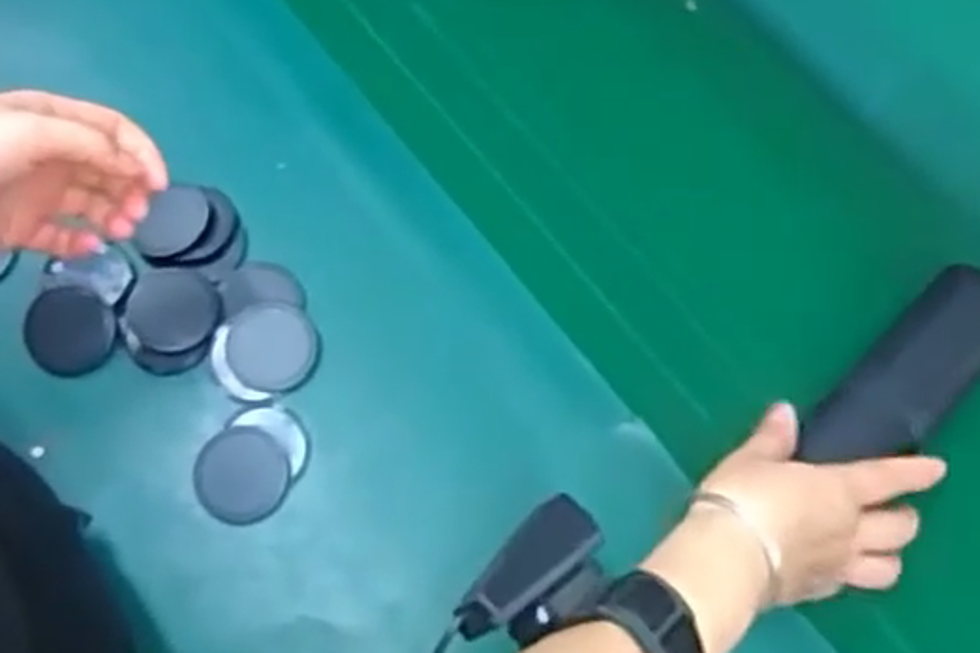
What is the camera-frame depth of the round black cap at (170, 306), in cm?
65.7
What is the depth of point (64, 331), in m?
0.648
